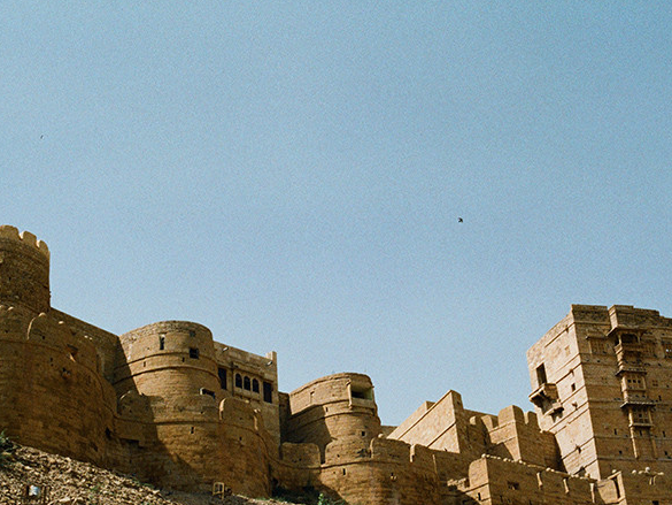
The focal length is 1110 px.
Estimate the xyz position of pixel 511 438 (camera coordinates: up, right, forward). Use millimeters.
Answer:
(-8407, 7947, 50511)

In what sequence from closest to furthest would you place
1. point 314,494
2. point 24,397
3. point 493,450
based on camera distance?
1. point 24,397
2. point 314,494
3. point 493,450

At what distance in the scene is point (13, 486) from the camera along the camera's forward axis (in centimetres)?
2863

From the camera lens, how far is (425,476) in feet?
140

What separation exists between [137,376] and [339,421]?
29.6ft

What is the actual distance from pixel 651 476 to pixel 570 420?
749cm

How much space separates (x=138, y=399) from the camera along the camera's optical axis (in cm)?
3957

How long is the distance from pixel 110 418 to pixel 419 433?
19683mm

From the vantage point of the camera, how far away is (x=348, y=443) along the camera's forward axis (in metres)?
42.4

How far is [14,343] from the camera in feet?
114

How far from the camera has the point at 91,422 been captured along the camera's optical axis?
1424 inches

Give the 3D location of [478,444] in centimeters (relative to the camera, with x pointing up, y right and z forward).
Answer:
(-857, 637, 4995)

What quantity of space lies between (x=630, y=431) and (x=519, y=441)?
544cm

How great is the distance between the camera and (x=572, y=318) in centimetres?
5466

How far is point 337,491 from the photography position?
136 ft

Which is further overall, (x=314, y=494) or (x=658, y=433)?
(x=658, y=433)

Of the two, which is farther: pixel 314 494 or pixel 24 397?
pixel 314 494

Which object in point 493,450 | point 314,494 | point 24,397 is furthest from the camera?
point 493,450

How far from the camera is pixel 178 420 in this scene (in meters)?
39.0

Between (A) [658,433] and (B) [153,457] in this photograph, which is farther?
(A) [658,433]

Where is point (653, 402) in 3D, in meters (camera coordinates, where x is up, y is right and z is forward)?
(-7.03, 14.93, 52.56)

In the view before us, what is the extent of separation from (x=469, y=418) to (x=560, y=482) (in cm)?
676

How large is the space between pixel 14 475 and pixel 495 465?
2034 cm
